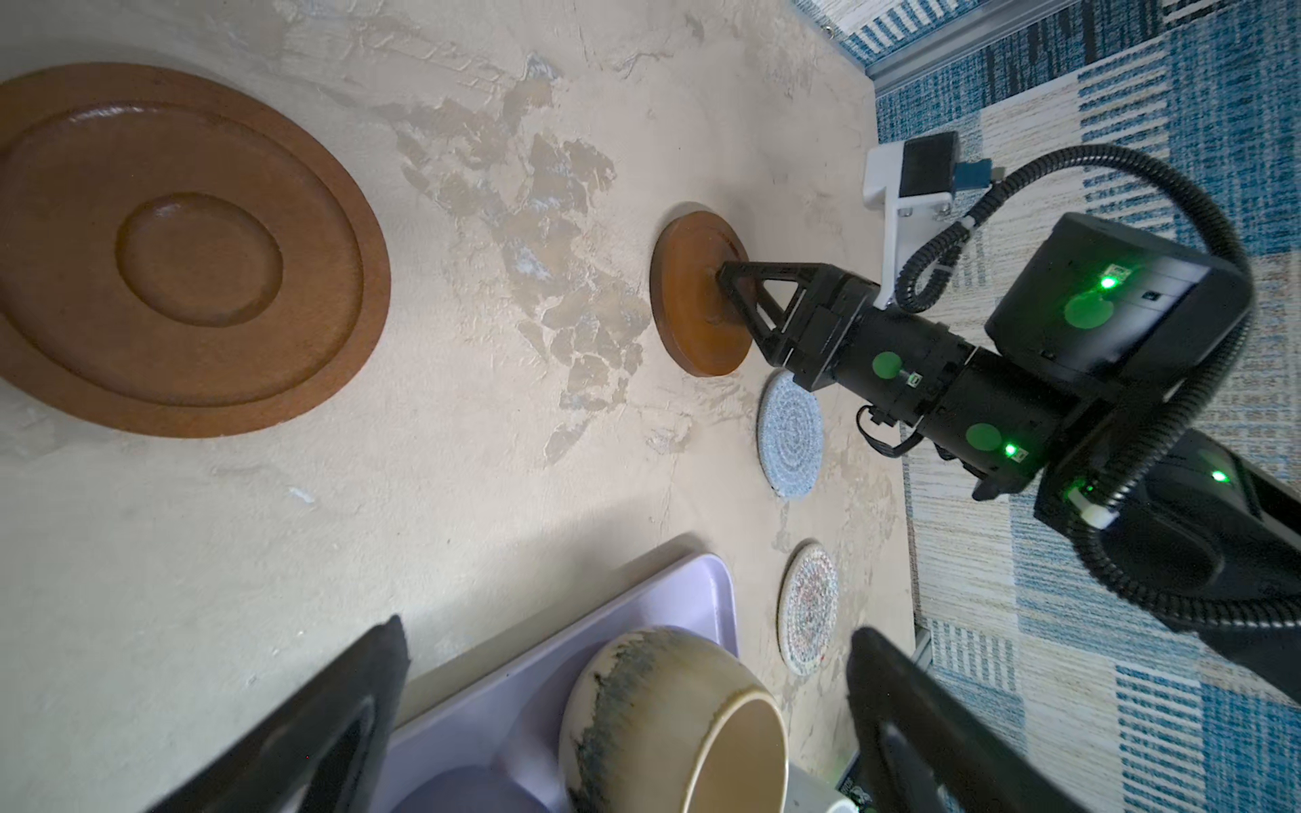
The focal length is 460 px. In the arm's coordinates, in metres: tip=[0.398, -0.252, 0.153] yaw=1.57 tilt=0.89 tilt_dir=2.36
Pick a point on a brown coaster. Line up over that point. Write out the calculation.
Brown coaster: pixel (196, 258)
Going straight down, the gripper lands at: (410, 550)
Error right in the image: about -0.074 m
Error up in the image: about 0.098 m
Image right, in the arm's axes = (cos(yaw), sin(yaw)) = (cos(1.57), sin(1.57)) = (0.001, 1.000)
Image up, in the arm's axes = (-sin(yaw), cos(yaw)) = (-1.000, 0.001)
Move = error right * image right + error up * image up = -0.074 * (0.001, 1.000) + 0.098 * (-1.000, 0.001) = (-0.098, -0.074) m
Goal = tip + move = (0.398, -0.252) + (-0.098, -0.074) = (0.300, -0.326) m
Length of the move = sqrt((-0.098)^2 + (-0.074)^2) = 0.123 m
Lined up to begin with (within 0.02 m)? 0.123 >= 0.02, so no
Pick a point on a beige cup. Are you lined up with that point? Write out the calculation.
Beige cup: pixel (675, 730)
Going straight down, the gripper lands at: (410, 550)
Error right in the image: about 0.081 m
Error up in the image: about -0.066 m
Image right, in the arm's axes = (cos(yaw), sin(yaw)) = (cos(1.57), sin(1.57)) = (0.001, 1.000)
Image up, in the arm's axes = (-sin(yaw), cos(yaw)) = (-1.000, 0.001)
Move = error right * image right + error up * image up = 0.081 * (0.001, 1.000) + (-0.066) * (-1.000, 0.001) = (0.066, 0.081) m
Goal = tip + move = (0.398, -0.252) + (0.066, 0.081) = (0.464, -0.171) m
Length of the move = sqrt(0.066^2 + 0.081^2) = 0.104 m
Lined up (within 0.02 m)? 0.104 >= 0.02, so no
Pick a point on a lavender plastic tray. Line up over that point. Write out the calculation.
Lavender plastic tray: pixel (494, 726)
Going straight down, the gripper lands at: (410, 550)
Error right in the image: about 0.043 m
Error up in the image: about -0.082 m
Image right, in the arm's axes = (cos(yaw), sin(yaw)) = (cos(1.57), sin(1.57)) = (0.001, 1.000)
Image up, in the arm's axes = (-sin(yaw), cos(yaw)) = (-1.000, 0.001)
Move = error right * image right + error up * image up = 0.043 * (0.001, 1.000) + (-0.082) * (-1.000, 0.001) = (0.082, 0.043) m
Goal = tip + move = (0.398, -0.252) + (0.082, 0.043) = (0.480, -0.209) m
Length of the move = sqrt(0.082^2 + 0.043^2) = 0.093 m
Lined up to begin with (within 0.02 m)? 0.093 >= 0.02, so no
